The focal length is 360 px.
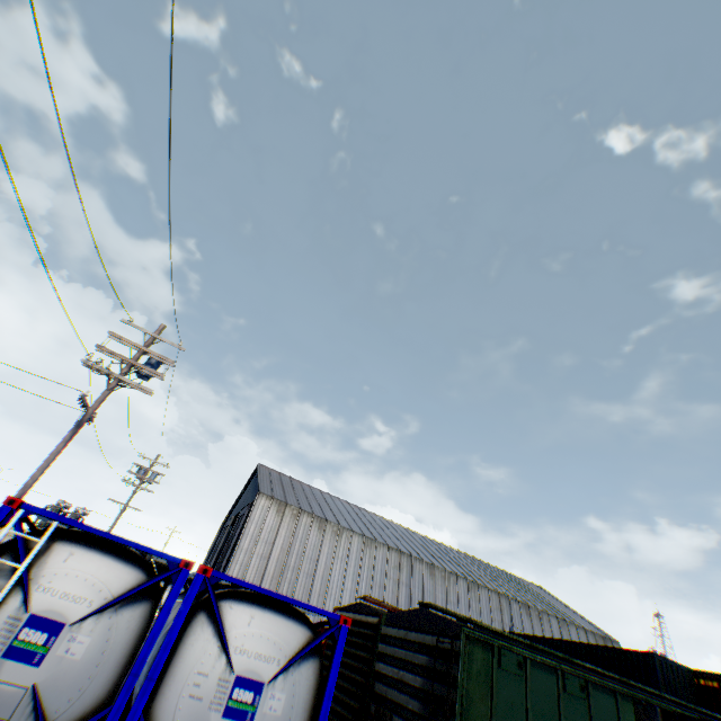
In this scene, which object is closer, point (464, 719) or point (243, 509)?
point (464, 719)

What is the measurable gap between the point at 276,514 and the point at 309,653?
96.3 feet

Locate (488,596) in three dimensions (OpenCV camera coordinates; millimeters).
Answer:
(13844, 25553, 39031)

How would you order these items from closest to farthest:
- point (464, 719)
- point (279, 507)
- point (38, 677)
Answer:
point (38, 677) < point (464, 719) < point (279, 507)

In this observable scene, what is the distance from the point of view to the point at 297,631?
21.1ft

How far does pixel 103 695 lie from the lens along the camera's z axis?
16.7ft

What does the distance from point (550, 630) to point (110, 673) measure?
49955mm

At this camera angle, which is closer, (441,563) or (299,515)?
(299,515)

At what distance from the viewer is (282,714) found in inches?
225

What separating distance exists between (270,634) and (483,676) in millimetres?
4209

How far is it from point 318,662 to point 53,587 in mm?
4407

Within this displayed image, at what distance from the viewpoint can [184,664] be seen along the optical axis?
5566mm

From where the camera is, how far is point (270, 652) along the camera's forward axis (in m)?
6.03

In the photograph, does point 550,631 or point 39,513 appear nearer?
point 39,513

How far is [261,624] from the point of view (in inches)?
245

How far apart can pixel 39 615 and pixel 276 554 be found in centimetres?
2944

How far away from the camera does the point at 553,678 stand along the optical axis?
754 centimetres

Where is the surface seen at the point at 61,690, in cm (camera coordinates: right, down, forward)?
(-403, 444, 486)

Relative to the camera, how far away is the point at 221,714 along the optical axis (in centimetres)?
539

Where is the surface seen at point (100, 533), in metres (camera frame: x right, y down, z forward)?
(-4.14, 2.76, 5.75)

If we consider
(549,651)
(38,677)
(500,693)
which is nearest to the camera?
(38,677)

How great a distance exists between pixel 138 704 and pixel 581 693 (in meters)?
8.50

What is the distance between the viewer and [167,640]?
5.51m
